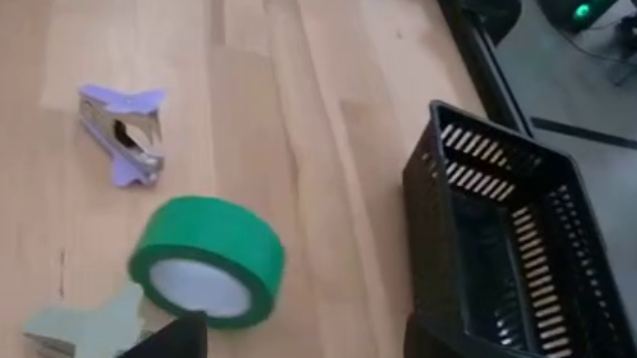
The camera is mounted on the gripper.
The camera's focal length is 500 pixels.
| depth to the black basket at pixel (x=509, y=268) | 32.1 cm |
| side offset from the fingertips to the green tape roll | 3.1 cm left |
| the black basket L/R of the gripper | right |
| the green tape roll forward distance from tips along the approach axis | 7.6 cm |
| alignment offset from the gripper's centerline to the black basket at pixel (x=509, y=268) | 14.9 cm right / 6.7 cm down |
